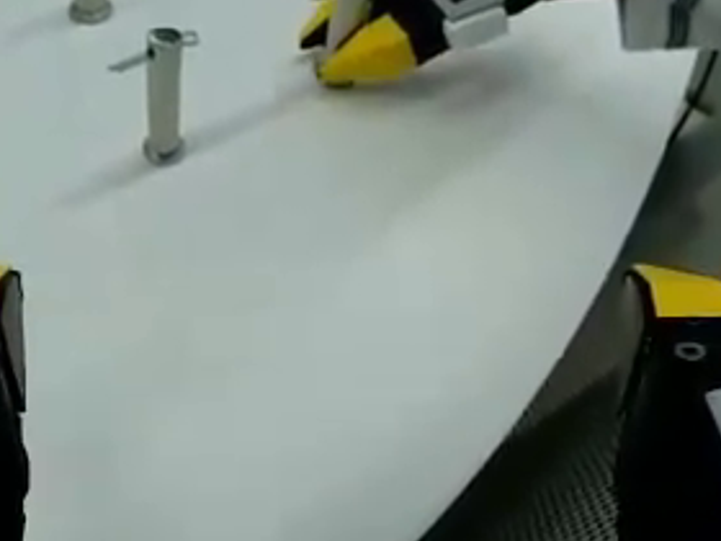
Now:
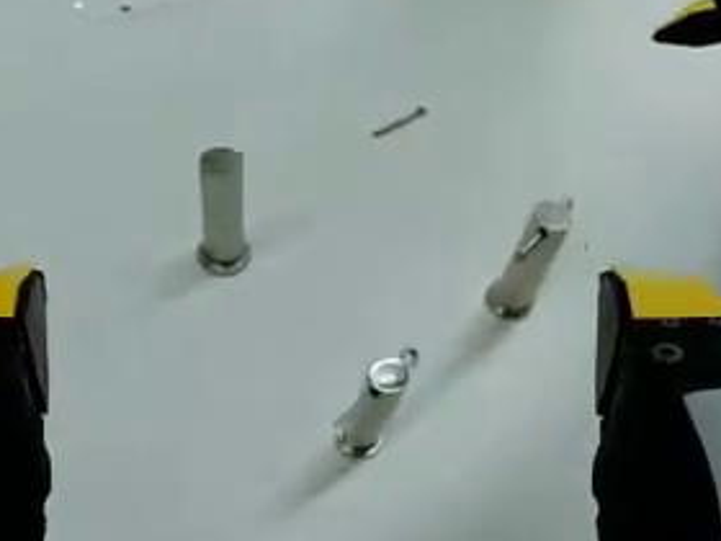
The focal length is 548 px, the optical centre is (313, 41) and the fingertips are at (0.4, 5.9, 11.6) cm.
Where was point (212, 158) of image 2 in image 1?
out of view
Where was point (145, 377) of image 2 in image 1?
out of view
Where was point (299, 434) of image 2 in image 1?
[115, 138]
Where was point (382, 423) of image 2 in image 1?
[173, 111]
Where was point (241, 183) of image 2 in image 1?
out of view
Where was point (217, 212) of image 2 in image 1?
out of view
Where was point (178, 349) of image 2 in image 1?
[32, 71]
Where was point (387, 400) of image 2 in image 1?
[164, 62]
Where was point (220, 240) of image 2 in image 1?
out of view
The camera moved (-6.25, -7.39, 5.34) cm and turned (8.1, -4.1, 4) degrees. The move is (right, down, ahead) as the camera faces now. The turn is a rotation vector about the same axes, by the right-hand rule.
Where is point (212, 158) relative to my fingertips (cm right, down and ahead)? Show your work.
Match in image 1: out of view, so can't triangulate
Depth: about 23.0 cm
Right of the camera: about -4.4 cm
Down from the camera: about 5.1 cm
Offset = (right, down, depth) - fingertips = (-4.4, 5.1, 23.0) - (0.4, 5.9, 11.6) = (-4.8, -0.8, 11.4) cm
Is that point where the fingertips would close? no
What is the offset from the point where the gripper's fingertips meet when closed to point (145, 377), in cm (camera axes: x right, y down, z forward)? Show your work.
Match in image 1: out of view, so can't triangulate
Depth: about 19.0 cm
Right of the camera: about -7.1 cm
Down from the camera: about 14.1 cm
Offset = (right, down, depth) - fingertips = (-7.1, 14.1, 19.0) - (0.4, 5.9, 11.6) = (-7.5, 8.2, 7.4) cm
Is that point where the fingertips would close? no
